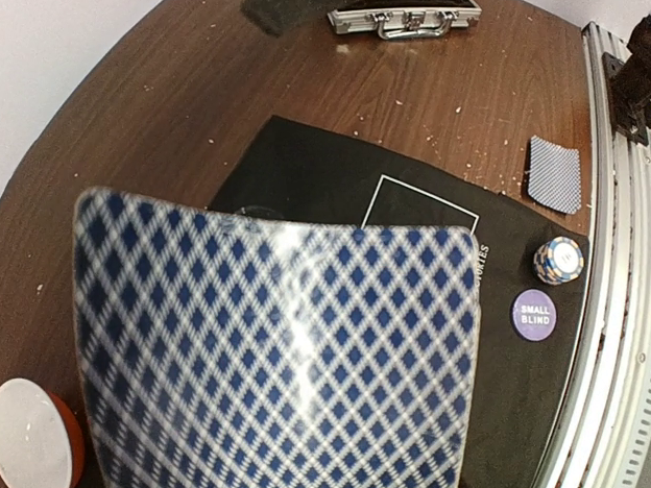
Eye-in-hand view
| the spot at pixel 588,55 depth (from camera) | 0.42 m |
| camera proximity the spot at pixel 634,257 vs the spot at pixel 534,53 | The spot at pixel 634,257 |
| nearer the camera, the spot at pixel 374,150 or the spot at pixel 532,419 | The spot at pixel 532,419 |
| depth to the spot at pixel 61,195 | 0.33 m |
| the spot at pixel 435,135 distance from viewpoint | 0.34 m |
